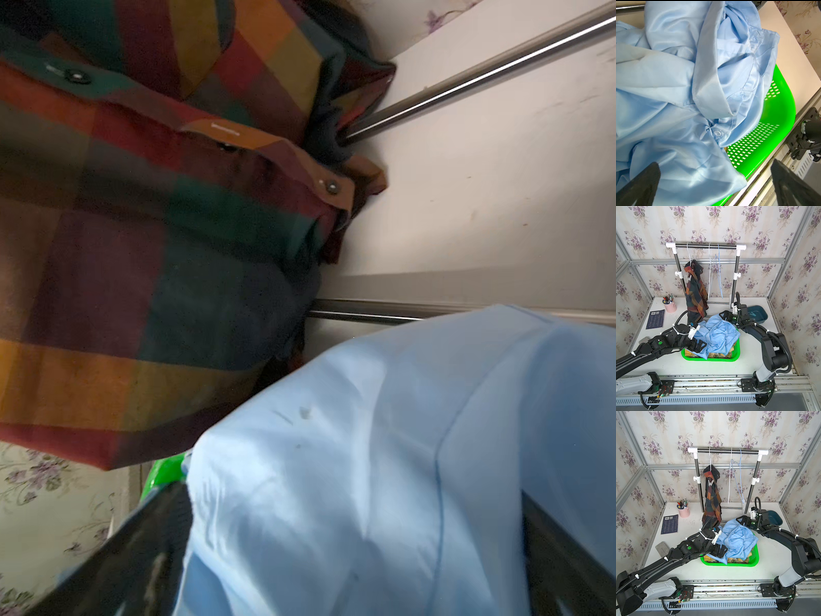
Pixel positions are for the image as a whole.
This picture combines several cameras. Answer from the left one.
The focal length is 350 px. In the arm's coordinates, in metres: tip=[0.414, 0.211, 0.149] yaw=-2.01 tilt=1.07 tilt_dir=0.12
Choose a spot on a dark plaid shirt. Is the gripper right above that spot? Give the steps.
Dark plaid shirt: at (27, 240)
Going straight down, the gripper lands at: (516, 479)
Error right in the image ≈ -0.136 m
Error up in the image ≈ 0.101 m
Image right, in the arm's axes = (cos(yaw), sin(yaw)) = (cos(-2.01), sin(-2.01)) = (-0.425, -0.905)
Image up, in the arm's axes = (-sin(yaw), cos(yaw)) = (0.905, -0.425)
Move = error right × image right + error up × image up = -0.136 × (-0.425, -0.905) + 0.101 × (0.905, -0.425) = (0.149, 0.080) m
New position = tip + move = (0.414, 0.211) + (0.149, 0.080) = (0.563, 0.291) m
Distance to move = √(0.149² + 0.080²) = 0.169 m
Lined up (within 0.02 m)? 0.169 ≥ 0.02, so no
